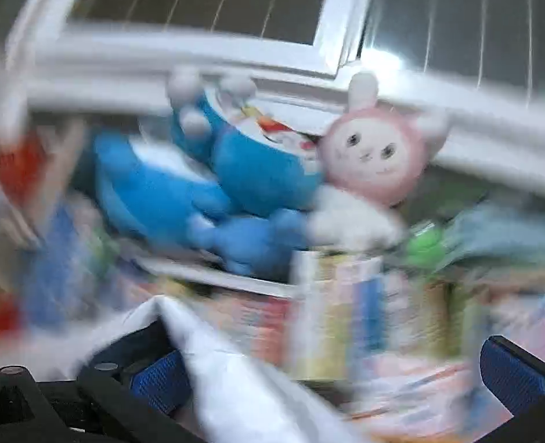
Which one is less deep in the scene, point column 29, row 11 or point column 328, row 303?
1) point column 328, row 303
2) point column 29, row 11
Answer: 1) point column 328, row 303
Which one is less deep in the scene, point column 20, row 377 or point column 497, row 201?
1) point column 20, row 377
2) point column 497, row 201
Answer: 1) point column 20, row 377
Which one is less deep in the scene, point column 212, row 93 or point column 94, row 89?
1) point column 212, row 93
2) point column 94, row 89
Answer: 1) point column 212, row 93
